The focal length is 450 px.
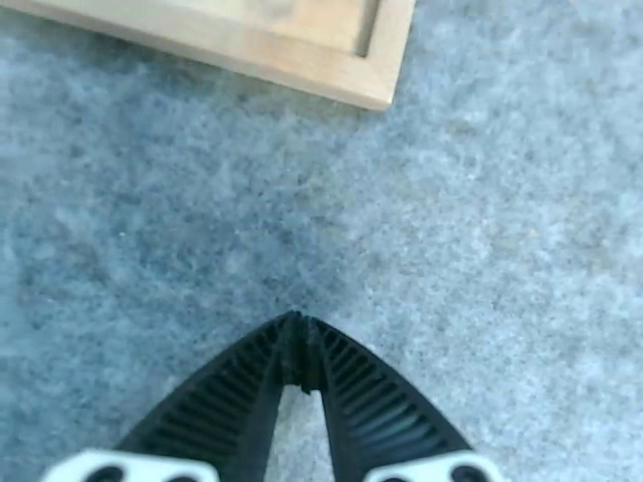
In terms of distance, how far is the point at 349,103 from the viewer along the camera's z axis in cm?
12.4

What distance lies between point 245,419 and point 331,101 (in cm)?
8.5

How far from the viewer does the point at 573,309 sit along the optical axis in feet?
0.45

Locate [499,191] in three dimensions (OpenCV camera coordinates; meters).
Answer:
(0.049, -0.015, 0.133)

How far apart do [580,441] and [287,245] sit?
0.344 ft

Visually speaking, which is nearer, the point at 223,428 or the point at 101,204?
the point at 223,428

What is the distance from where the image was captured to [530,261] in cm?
13.4

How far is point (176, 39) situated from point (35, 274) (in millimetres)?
71

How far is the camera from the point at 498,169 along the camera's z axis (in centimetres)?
13.3

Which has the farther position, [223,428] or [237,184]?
[237,184]

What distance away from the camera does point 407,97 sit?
130mm

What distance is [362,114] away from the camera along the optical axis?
129 millimetres

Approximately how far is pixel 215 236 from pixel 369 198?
0.04 metres

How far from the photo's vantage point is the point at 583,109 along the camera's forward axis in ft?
0.45

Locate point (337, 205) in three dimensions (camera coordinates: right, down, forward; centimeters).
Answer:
(0.1, -1.0, 12.7)

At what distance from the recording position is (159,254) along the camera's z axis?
4.79 inches

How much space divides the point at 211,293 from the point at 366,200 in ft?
0.16

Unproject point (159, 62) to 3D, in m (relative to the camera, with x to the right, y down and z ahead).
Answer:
(-0.047, -0.048, 0.123)

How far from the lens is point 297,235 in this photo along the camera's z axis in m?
0.13

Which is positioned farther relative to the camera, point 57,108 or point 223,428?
point 57,108

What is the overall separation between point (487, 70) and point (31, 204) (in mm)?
131
